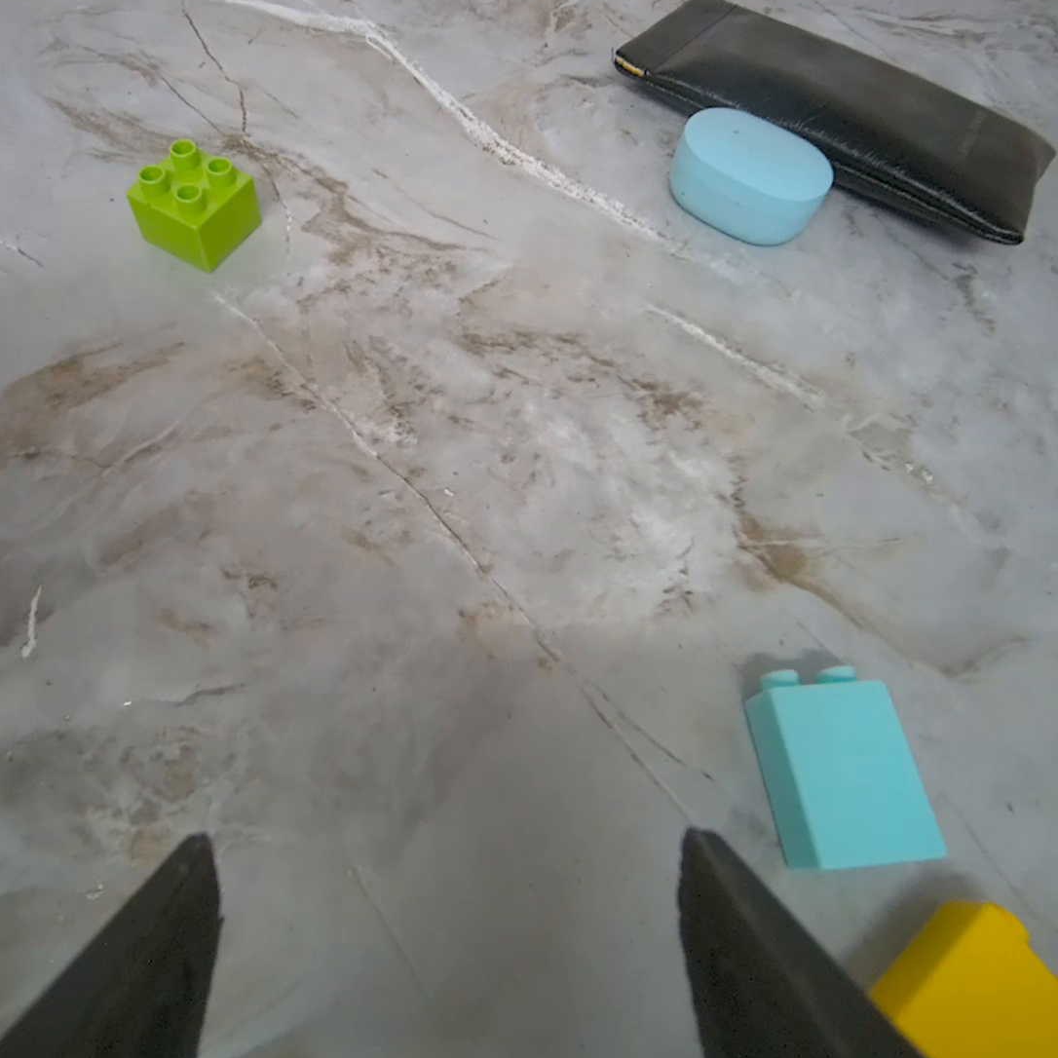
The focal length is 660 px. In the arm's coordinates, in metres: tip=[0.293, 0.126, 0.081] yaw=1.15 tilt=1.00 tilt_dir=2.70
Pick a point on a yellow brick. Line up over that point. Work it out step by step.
Yellow brick: at (996, 1020)
Going straight down, the gripper lands at: (446, 888)
Gap right in the picture ≈ 0.116 m
Gap up in the picture ≈ -0.022 m
Picture right, in the arm's axes = (cos(yaw), sin(yaw)) = (cos(1.15), sin(1.15)) = (0.408, 0.913)
Picture up, in the arm's axes = (-sin(yaw), cos(yaw)) = (-0.913, 0.408)
Move = gap right × picture right + gap up × picture up = 0.116 × (0.408, 0.913) + (-0.022) × (-0.913, 0.408) = (0.067, 0.097) m
Goal = tip + move = (0.293, 0.126) + (0.067, 0.097) = (0.360, 0.223) m
Length of the move = √(0.067² + 0.097²) = 0.118 m
Lined up to begin with (within 0.02 m)? 0.118 ≥ 0.02, so no
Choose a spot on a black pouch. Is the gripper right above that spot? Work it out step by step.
Black pouch: at (925, 151)
Going straight down, the gripper lands at: (446, 888)
Gap right in the picture ≈ 0.184 m
Gap up in the picture ≈ 0.236 m
Picture right, in the arm's axes = (cos(yaw), sin(yaw)) = (cos(1.15), sin(1.15)) = (0.408, 0.913)
Picture up, in the arm's axes = (-sin(yaw), cos(yaw)) = (-0.913, 0.408)
Move = gap right × picture right + gap up × picture up = 0.184 × (0.408, 0.913) + 0.236 × (-0.913, 0.408) = (-0.140, 0.264) m
Goal = tip + move = (0.293, 0.126) + (-0.140, 0.264) = (0.153, 0.390) m
Length of the move = √((-0.140)² + 0.264²) = 0.299 m
Lined up (within 0.02 m)? 0.299 ≥ 0.02, so no
